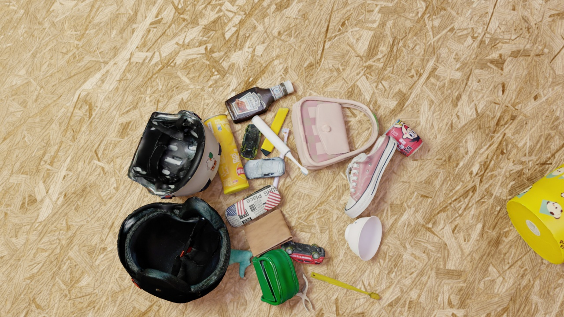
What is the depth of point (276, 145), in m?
1.089
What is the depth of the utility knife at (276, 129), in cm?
114.5
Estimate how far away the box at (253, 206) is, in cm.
110.5
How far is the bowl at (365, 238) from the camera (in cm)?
106.6
